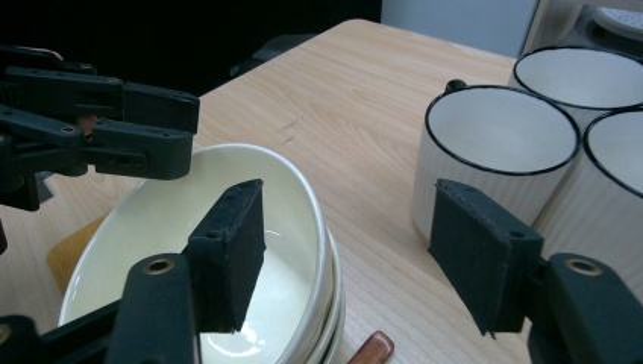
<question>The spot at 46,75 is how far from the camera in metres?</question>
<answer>Roughly 0.166 m.</answer>
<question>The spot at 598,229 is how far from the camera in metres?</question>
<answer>Roughly 0.178 m.</answer>
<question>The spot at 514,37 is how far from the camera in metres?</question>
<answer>Roughly 1.335 m.</answer>
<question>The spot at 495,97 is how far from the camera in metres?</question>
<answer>Roughly 0.228 m.</answer>
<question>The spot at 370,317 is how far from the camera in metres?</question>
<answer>Roughly 0.222 m.</answer>
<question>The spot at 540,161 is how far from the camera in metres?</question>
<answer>Roughly 0.210 m.</answer>
